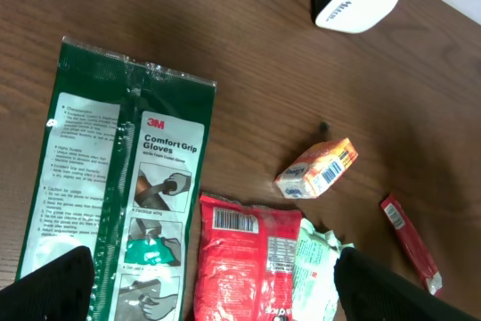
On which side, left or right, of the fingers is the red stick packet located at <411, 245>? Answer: right
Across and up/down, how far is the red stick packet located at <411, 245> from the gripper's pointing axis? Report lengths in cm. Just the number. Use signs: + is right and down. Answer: (+25.7, +18.8)
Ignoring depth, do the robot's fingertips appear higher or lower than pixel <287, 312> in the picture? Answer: higher
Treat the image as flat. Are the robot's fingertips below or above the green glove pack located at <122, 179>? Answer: below
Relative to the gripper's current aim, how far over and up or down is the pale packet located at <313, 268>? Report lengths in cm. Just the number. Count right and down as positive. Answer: (+10.4, +15.6)
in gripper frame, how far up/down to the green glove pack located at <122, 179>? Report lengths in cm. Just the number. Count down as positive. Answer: +5.1
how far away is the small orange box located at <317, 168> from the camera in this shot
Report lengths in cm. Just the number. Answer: 27.7
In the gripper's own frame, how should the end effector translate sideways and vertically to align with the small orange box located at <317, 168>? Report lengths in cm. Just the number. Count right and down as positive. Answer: (+10.1, +5.6)
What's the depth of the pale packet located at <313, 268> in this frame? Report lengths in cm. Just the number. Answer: 29.4
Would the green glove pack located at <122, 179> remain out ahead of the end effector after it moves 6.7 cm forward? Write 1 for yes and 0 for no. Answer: 1
